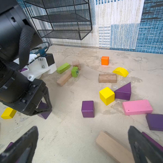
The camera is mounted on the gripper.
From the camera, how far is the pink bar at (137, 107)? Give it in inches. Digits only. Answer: 8.6
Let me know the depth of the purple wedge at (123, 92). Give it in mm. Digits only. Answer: 241
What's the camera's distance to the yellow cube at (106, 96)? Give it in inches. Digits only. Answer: 9.5
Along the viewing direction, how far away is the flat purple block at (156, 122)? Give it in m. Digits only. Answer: 0.188
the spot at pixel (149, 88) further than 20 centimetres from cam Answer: yep
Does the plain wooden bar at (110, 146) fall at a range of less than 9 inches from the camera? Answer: yep
